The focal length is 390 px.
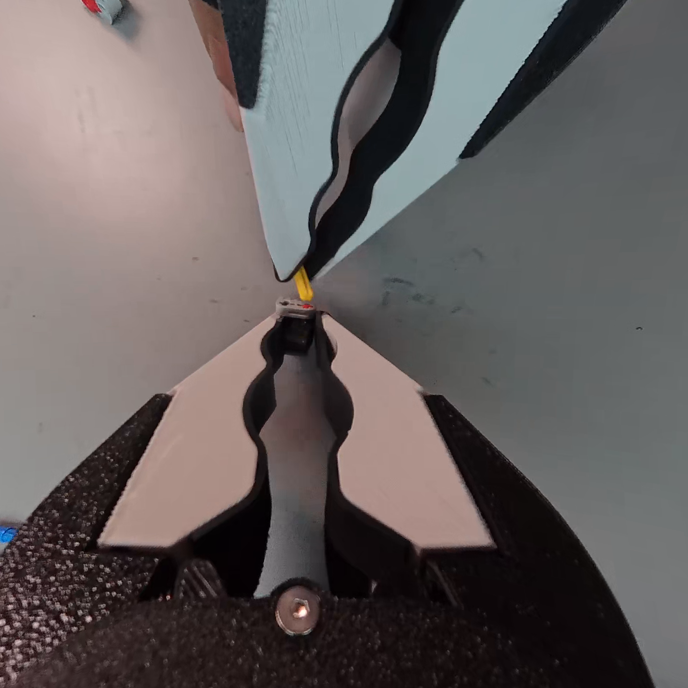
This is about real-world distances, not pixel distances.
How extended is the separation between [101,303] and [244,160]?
0.090 metres

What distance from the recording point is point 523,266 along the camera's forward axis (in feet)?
0.548

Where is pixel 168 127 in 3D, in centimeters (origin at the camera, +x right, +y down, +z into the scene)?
(-8.2, -9.8, 17.6)

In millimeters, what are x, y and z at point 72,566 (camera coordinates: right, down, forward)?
(-42, 34, 54)

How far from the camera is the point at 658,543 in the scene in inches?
5.93

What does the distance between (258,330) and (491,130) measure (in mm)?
84

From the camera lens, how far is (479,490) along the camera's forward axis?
0.075 m

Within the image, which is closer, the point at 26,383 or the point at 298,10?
the point at 298,10

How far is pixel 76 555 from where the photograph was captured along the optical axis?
56 millimetres

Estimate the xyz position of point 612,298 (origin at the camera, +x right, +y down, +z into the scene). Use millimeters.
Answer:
(102, -17, 165)

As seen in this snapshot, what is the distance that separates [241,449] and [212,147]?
15.1 centimetres

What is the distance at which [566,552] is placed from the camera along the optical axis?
0.216 feet

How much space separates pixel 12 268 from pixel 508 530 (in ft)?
0.703

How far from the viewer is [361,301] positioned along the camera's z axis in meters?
0.164

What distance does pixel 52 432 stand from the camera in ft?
0.503

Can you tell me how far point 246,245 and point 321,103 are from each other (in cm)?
8.6

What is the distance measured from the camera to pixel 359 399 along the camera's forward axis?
0.096m

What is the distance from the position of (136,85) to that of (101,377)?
13.7cm

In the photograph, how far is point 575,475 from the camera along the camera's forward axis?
15.4cm
